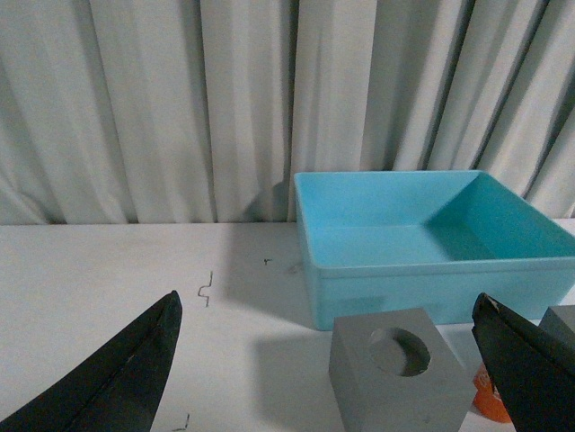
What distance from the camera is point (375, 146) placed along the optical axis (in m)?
0.579

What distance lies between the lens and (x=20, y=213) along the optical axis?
1.920 feet

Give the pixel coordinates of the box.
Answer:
(431, 269)

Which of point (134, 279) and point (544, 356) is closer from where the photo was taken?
point (544, 356)

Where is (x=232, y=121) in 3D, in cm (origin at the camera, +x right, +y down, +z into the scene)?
(-7.9, -14.3, 51.3)

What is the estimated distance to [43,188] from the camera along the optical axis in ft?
1.897

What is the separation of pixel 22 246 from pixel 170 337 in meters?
0.599

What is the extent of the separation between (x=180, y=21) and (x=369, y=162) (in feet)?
1.129

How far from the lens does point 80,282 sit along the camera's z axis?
0.487 meters

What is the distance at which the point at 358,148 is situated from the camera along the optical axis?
0.549 m

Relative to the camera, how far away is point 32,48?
17.62 inches

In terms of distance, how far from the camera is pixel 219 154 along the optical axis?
54.0 cm

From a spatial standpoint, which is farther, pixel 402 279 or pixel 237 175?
pixel 237 175

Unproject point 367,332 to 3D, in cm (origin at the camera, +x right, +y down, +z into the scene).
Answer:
(7.0, 9.6, 31.1)

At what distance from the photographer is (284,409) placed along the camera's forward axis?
340 mm

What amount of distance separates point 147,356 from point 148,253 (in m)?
0.502

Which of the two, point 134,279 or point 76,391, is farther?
point 134,279

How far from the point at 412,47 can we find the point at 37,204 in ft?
2.107

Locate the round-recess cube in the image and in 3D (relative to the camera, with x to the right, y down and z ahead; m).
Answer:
(394, 373), at (0.088, 0.123, 0.290)
